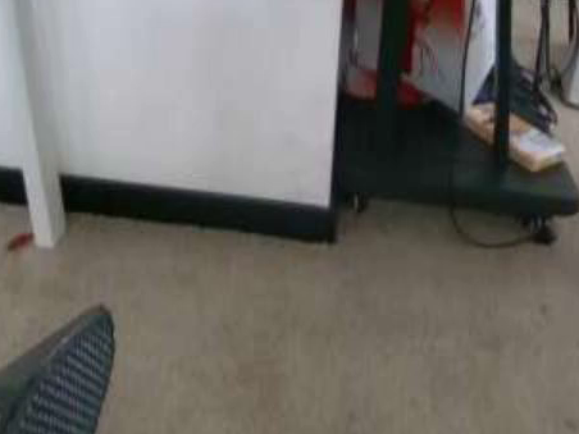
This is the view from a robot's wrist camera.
Say the depth of the spot at (451, 72). (Unit: inches) Leave out the unit.
Answer: 43.1
Which is at less depth: the spot at (383, 181) or the spot at (468, 342)?
Answer: spot at (468, 342)
i need the depth for the spot at (164, 269)
(Unit: inches) Leave out the unit.
Answer: 36.5
Depth to the spot at (117, 164), please. (Unit: inches) Leave out the unit.
Answer: 38.9
Along the viewing direction, how far away is the spot at (282, 68)? (Unit: inches) Leave out the unit.
Answer: 35.6
Give me the depth of the spot at (156, 151). (Unit: inches) Leave out the unit.
Answer: 38.3
